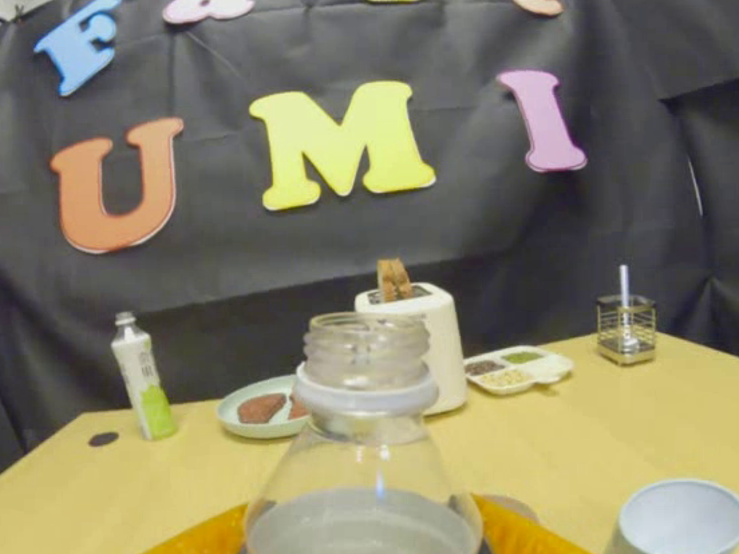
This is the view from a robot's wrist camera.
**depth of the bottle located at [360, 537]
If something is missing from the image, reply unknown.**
3.2 inches.

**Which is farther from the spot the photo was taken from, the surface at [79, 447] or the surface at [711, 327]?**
The surface at [711, 327].

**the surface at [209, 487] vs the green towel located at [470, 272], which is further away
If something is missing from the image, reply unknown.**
unknown

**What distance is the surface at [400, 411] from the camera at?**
3.8 inches.

